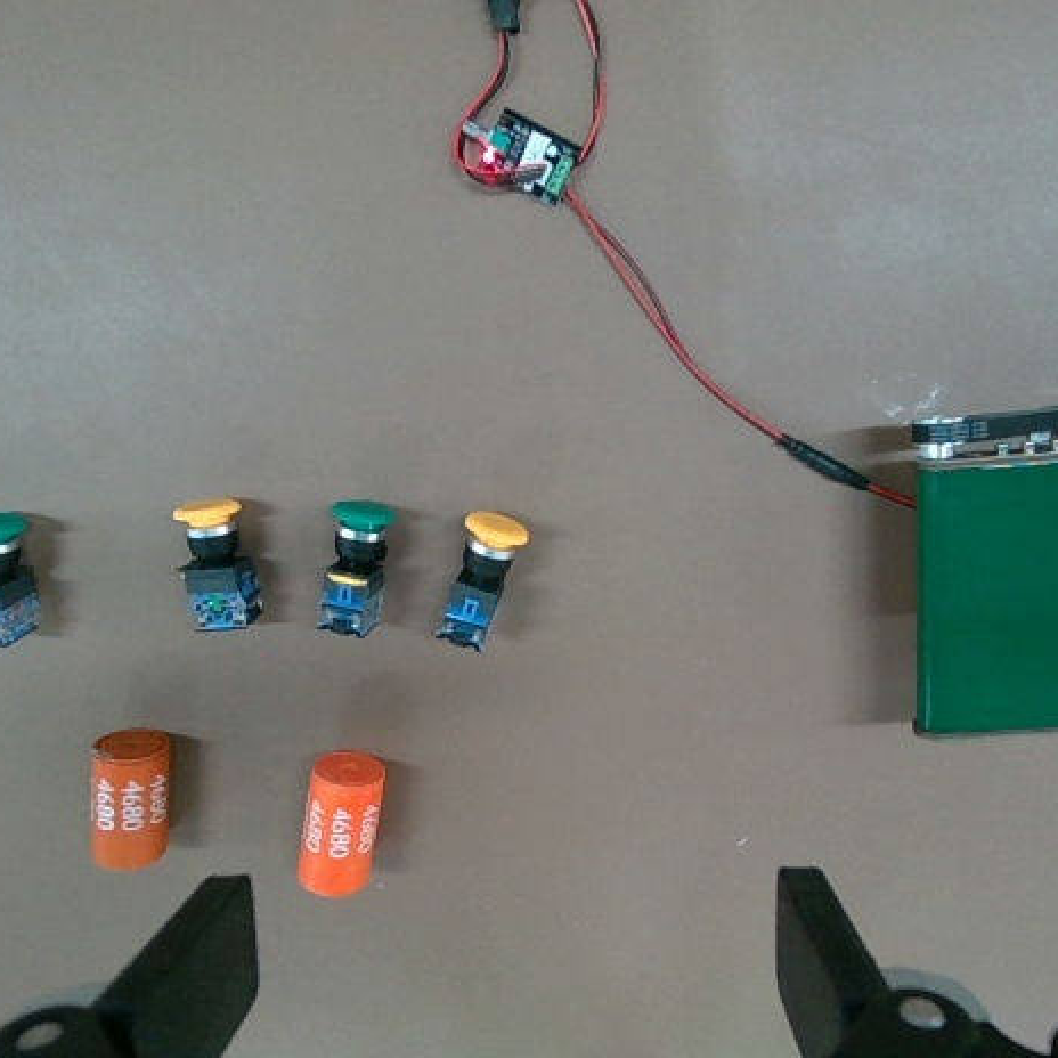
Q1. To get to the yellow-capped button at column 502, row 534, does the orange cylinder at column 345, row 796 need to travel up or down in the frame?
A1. Up

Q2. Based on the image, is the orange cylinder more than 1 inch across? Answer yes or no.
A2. Yes

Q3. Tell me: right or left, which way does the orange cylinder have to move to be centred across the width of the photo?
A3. Right

